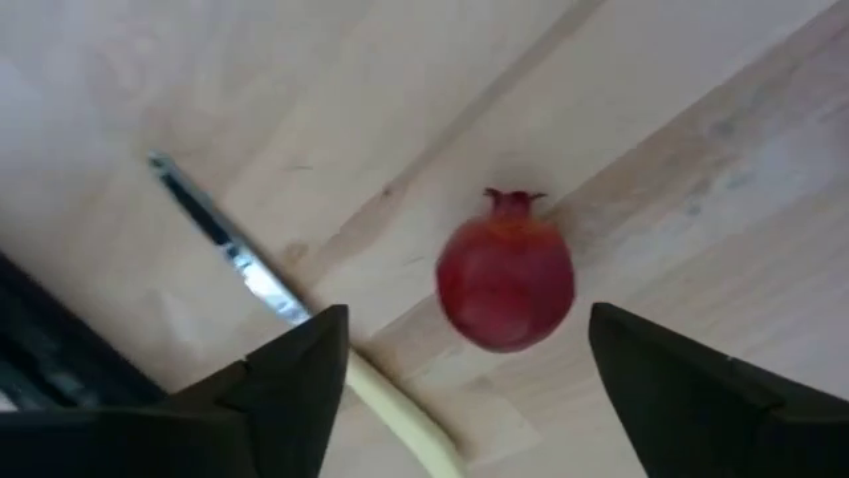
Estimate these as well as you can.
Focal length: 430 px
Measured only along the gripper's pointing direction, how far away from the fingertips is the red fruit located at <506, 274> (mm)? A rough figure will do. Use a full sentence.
Moving straight along its axis, the tool tip reaches the level of the red fruit located at <506, 274> after 33mm.
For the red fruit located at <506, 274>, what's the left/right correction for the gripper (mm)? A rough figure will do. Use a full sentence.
The lateral shift required before the jaws line up with the red fruit located at <506, 274> is 15mm to the right.
